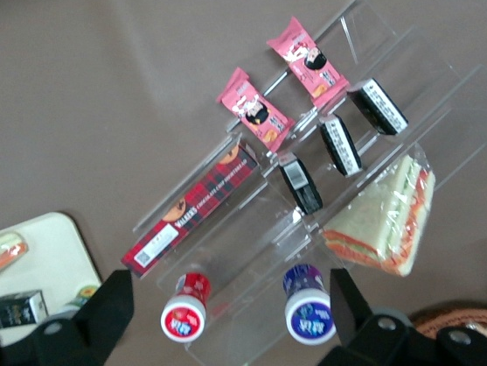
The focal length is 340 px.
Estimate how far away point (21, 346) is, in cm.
9.5
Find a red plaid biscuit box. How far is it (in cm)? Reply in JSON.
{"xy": [226, 177], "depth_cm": 45.2}
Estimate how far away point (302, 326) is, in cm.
35.1
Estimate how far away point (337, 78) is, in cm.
47.8
